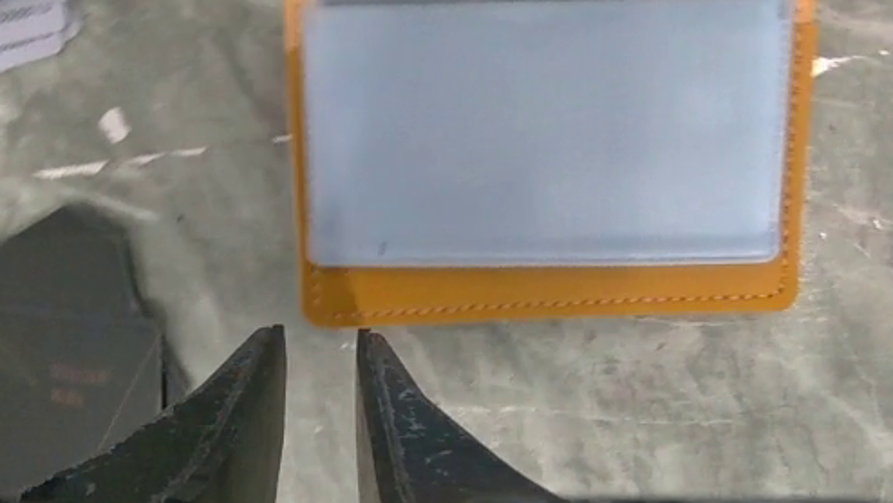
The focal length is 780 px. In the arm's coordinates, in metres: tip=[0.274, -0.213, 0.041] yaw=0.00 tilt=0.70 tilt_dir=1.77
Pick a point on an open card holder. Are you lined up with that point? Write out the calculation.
Open card holder: at (546, 294)
Where the gripper would land if lowered straight down: (343, 316)
Gap right in the image: about 0.044 m
Gap up in the image: about 0.007 m
Image right, in the arm's axes = (cos(yaw), sin(yaw)) = (cos(0.00), sin(0.00)) = (1.000, 0.000)
Image up, in the arm's axes = (-sin(yaw), cos(yaw)) = (0.000, 1.000)
Move = gap right * image right + gap up * image up = 0.044 * (1.000, 0.000) + 0.007 * (0.000, 1.000) = (0.044, 0.007) m
Goal = tip + move = (0.274, -0.213) + (0.044, 0.007) = (0.318, -0.206) m
Length of the move = sqrt(0.044^2 + 0.007^2) = 0.045 m
Lined up (within 0.02 m)? 0.045 >= 0.02, so no
